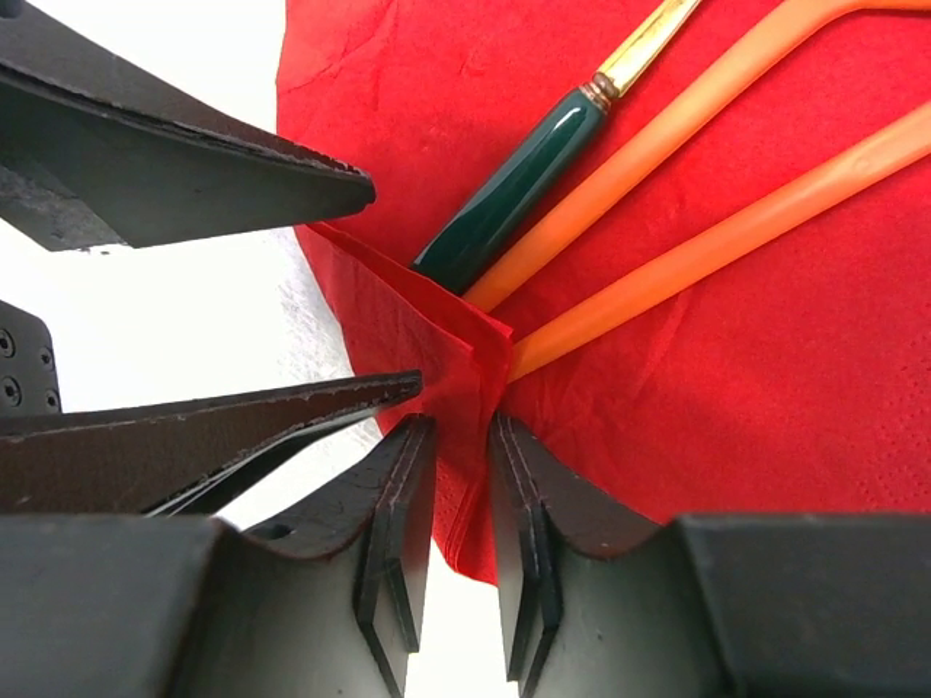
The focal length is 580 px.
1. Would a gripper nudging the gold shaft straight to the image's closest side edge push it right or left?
Right
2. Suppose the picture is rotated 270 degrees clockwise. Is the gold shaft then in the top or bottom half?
Top
